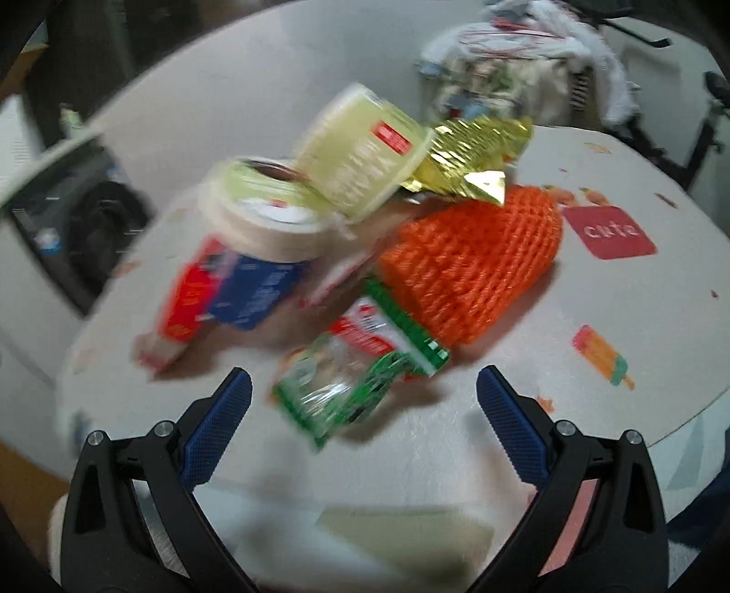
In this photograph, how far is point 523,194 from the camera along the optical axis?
0.483ft

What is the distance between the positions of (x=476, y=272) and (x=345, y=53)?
43.47 inches

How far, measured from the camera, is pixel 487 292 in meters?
0.126

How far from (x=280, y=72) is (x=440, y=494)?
3.884ft

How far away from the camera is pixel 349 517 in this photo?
0.342ft

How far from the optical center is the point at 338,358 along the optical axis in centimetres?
14.4

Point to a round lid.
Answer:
(269,215)

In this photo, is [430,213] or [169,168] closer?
[430,213]

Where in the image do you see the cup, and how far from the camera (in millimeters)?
(361, 155), 130 millimeters

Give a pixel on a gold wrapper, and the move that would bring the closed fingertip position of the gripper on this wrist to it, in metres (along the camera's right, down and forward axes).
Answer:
[475,151], offset (0.062, -0.117, 0.009)

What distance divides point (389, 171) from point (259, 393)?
0.494 feet

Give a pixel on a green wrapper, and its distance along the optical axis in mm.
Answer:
(356, 374), 132 mm

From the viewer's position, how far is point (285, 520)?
106mm

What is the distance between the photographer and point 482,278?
0.410 feet

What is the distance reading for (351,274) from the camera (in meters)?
0.160

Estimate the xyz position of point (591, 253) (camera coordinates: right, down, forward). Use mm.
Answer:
(181, -31, 170)

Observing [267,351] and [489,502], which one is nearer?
[489,502]

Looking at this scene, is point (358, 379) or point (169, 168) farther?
point (169, 168)

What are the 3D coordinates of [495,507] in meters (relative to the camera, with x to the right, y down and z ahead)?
(0.061, 0.100, 0.091)

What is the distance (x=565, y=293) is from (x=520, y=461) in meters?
0.134

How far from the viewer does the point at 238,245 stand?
0.434 feet

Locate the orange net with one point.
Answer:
(475, 265)
